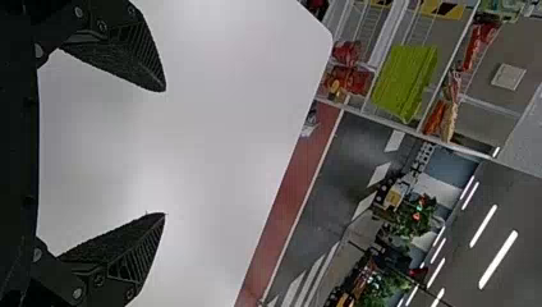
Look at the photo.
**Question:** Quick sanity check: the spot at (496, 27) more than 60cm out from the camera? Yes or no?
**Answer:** yes

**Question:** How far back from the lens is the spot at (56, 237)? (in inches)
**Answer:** 10.2

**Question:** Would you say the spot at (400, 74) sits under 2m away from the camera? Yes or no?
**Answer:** yes

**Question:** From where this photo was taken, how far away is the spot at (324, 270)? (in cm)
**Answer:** 627.5

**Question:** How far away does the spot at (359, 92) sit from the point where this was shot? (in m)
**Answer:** 1.496

